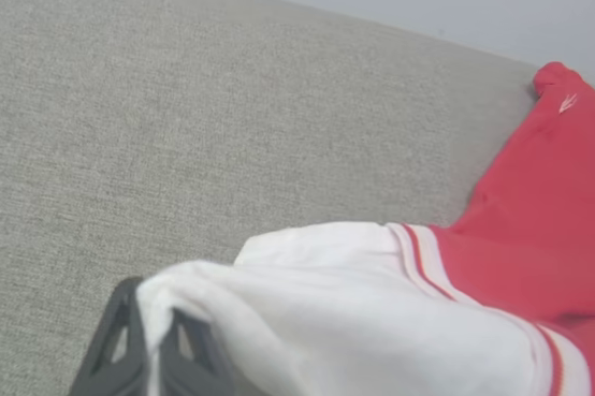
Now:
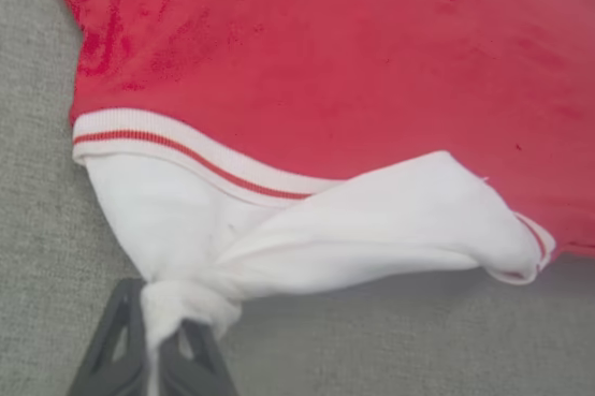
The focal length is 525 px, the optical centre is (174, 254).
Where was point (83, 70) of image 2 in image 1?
hidden
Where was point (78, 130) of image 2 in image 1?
out of view
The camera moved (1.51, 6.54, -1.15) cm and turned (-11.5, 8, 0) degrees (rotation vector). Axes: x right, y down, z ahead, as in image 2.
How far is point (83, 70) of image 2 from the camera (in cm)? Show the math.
Match in image 1: hidden, so can't triangulate
Estimated depth ≈ 18.6 cm
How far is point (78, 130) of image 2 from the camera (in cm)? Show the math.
Match in image 1: out of view, so can't triangulate
Estimated depth ≈ 16.9 cm
